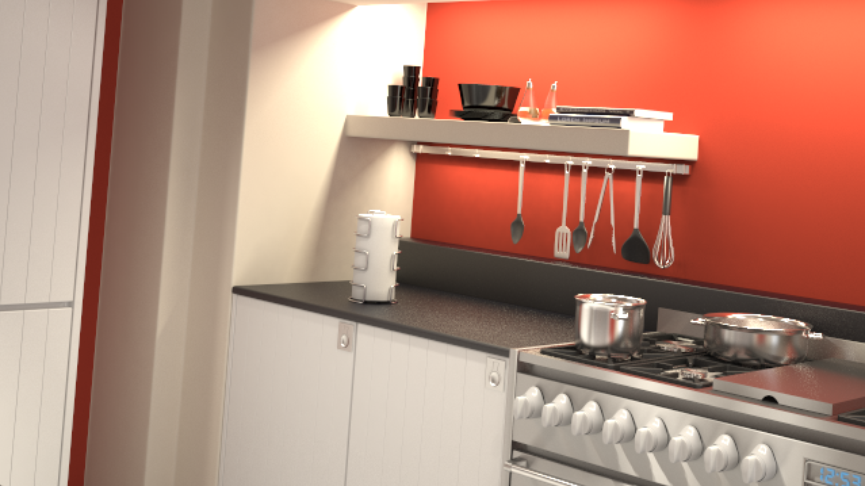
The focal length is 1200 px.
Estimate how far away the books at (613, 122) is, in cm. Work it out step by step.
Edge pixels: (548, 117), (663, 126)
Actual size ≈ 38.0 cm
Size in the image = √((663 − 548)² + (126 − 117)²) = 115 px
Distance = focal length × actual size / size in the image = 1200 × 38.0 / 115 = 396.5 cm
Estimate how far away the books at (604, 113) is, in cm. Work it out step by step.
Edge pixels: (551, 112), (672, 114)
Actual size ≈ 39.8 cm
Size in the image = √((672 − 551)² + (114 − 112)²) = 121 px
Distance = focal length × actual size / size in the image = 1200 × 39.8 / 121 = 394.7 cm
